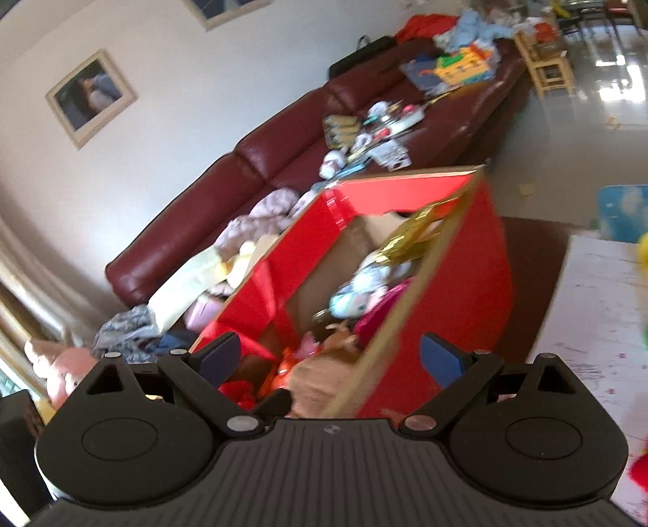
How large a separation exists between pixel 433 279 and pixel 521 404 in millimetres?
190

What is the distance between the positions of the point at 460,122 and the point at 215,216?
1.264 meters

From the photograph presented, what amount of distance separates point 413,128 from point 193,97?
1202 mm

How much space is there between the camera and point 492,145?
1409 millimetres

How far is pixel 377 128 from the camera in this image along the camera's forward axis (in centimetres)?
144.2

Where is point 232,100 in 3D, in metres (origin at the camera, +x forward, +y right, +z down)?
(1.495, -0.572, -0.928)

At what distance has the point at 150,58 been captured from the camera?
1.198 metres

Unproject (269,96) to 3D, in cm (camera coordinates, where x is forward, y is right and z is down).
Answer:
(159.2, -37.6, -99.1)

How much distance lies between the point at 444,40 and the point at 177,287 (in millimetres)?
2488

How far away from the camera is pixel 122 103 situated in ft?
3.878

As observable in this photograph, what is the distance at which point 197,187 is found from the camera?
134.7cm

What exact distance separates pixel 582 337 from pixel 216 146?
1.710 m

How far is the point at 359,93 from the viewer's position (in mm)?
1640

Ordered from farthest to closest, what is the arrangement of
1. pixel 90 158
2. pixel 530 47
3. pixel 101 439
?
pixel 530 47 > pixel 90 158 > pixel 101 439

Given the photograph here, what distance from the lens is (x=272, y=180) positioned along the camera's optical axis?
58.00 inches

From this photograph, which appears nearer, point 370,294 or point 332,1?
point 370,294

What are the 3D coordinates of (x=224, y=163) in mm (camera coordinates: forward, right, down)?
(1406, -545, -496)

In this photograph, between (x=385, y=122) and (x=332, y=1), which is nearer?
(x=385, y=122)

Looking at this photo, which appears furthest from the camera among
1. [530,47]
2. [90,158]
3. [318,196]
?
[530,47]

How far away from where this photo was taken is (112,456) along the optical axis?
37mm

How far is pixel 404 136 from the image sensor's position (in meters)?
1.315

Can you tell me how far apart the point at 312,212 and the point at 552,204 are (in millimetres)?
1209
